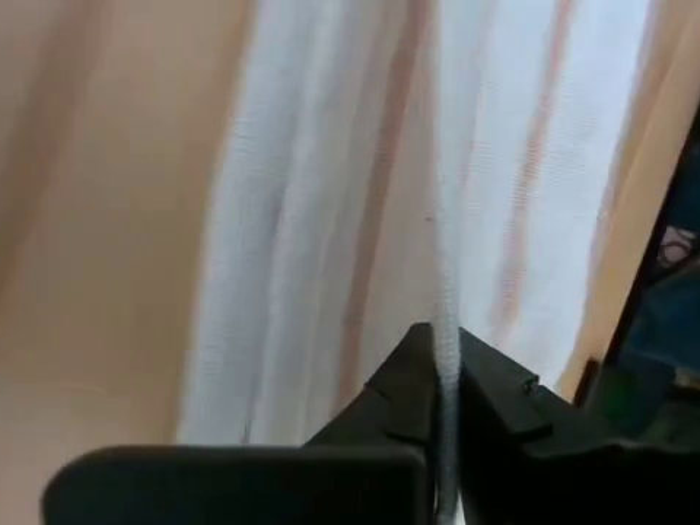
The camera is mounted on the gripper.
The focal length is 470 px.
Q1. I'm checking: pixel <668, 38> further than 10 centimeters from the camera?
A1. yes

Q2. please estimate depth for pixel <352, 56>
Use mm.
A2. 98 millimeters

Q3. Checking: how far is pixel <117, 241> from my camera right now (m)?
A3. 0.082 meters

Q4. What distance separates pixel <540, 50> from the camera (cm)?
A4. 13.3 centimeters

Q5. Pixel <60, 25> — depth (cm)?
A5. 7.1 centimeters

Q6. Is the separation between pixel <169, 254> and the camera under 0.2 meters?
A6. yes

